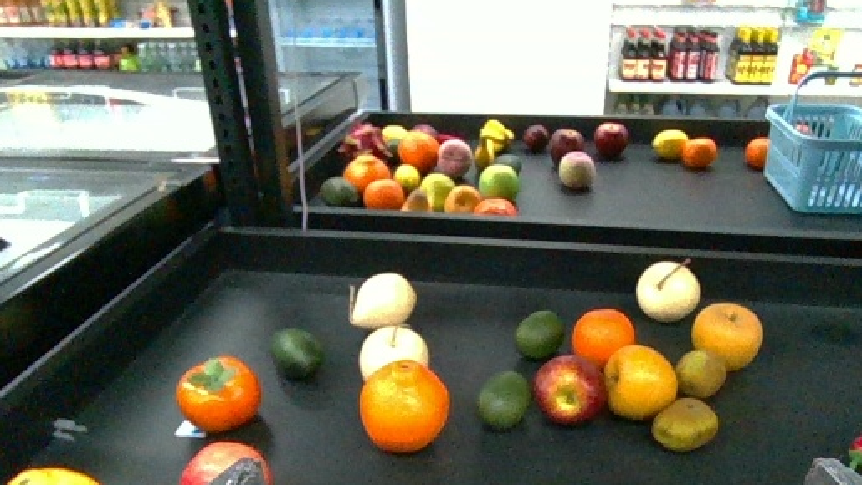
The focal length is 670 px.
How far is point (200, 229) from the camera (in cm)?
107.8
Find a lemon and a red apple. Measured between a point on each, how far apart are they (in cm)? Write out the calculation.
Lemon: pixel (670, 141), depth ≈ 163.8 cm
Red apple: pixel (569, 385), depth ≈ 73.7 cm
Offset in the image plane ≈ 65.2 cm
Depth offset = 163.8 − 73.7 = 90.1 cm
Distance = √(offset in the image plane² + depth offset²) = √(65.2² + 90.1²) = 111.2 cm
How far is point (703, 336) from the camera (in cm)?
84.3
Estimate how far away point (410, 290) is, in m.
0.952
